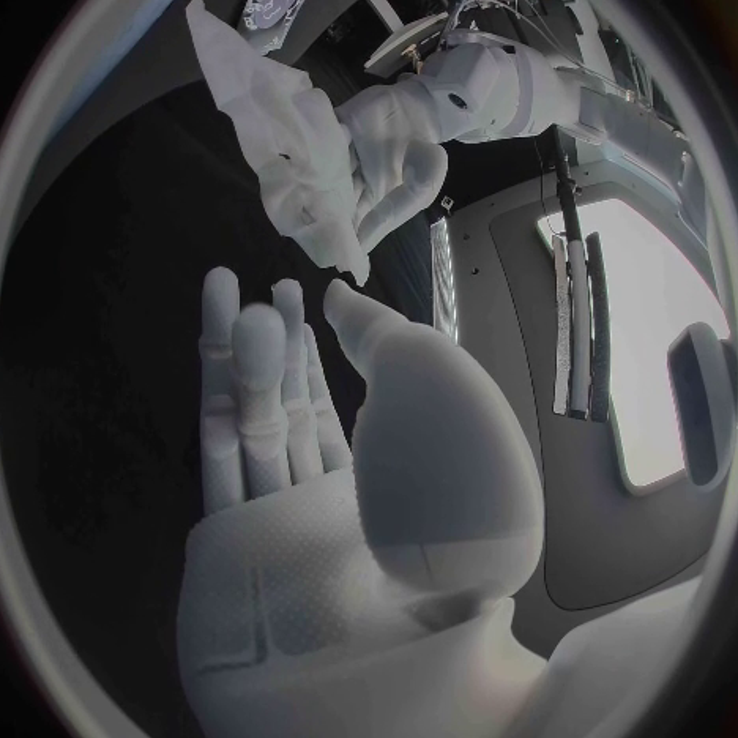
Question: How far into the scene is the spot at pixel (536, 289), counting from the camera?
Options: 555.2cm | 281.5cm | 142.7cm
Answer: 142.7cm

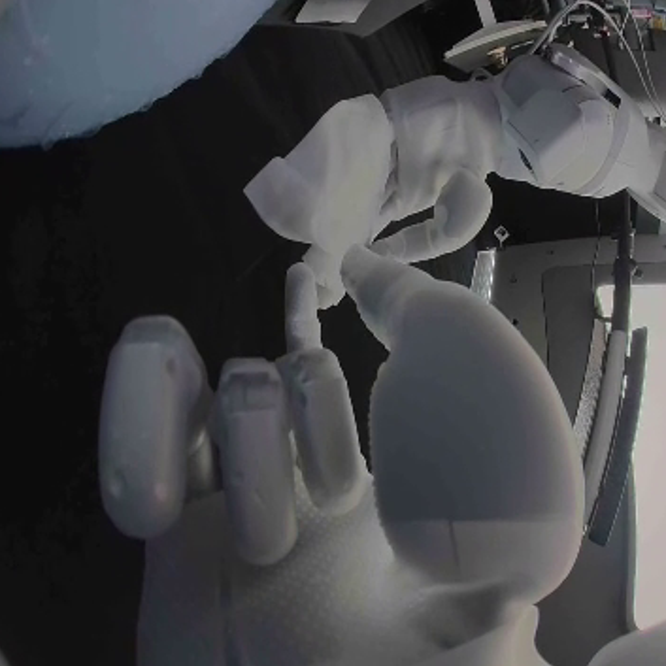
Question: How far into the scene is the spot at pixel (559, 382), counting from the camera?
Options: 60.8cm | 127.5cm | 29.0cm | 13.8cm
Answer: 127.5cm

